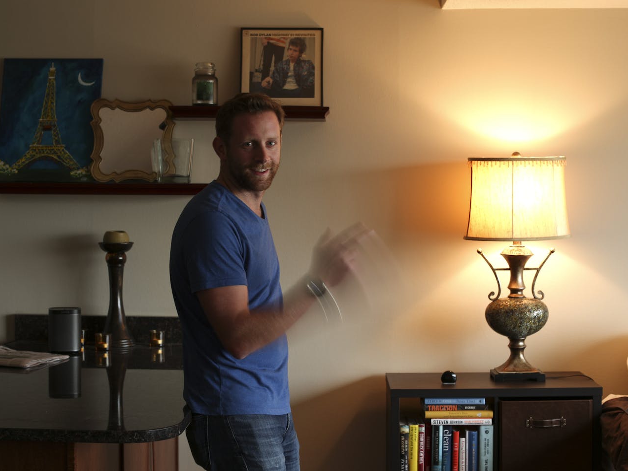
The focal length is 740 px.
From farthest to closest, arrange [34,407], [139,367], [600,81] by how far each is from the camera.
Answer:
[600,81]
[139,367]
[34,407]

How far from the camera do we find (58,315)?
2.73 meters

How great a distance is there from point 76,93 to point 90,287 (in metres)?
0.80

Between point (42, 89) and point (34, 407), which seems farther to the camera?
point (42, 89)

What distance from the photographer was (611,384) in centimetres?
300

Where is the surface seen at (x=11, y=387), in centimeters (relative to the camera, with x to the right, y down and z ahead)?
(-89, 45, 216)

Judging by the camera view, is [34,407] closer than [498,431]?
Yes

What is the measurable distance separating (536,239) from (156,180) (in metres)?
1.47

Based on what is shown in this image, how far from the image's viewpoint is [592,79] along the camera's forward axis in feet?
9.74

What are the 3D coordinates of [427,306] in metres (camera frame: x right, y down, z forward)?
(0.46, 0.29, 3.00)

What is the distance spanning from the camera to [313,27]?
297 cm

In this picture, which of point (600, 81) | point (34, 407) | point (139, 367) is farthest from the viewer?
point (600, 81)

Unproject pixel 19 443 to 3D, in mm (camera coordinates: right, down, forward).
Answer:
(-700, 495, 1736)

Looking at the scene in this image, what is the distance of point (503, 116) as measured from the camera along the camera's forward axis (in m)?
2.97

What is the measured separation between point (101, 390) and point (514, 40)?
2060mm

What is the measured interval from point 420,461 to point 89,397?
125 cm

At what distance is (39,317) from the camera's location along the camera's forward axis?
3.01 meters

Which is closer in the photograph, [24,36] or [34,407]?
[34,407]

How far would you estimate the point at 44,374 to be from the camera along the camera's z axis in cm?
238

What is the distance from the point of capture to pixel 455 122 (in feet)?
9.76

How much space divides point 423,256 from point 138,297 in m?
1.18

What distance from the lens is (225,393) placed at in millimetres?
1748

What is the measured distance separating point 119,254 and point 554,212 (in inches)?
65.5
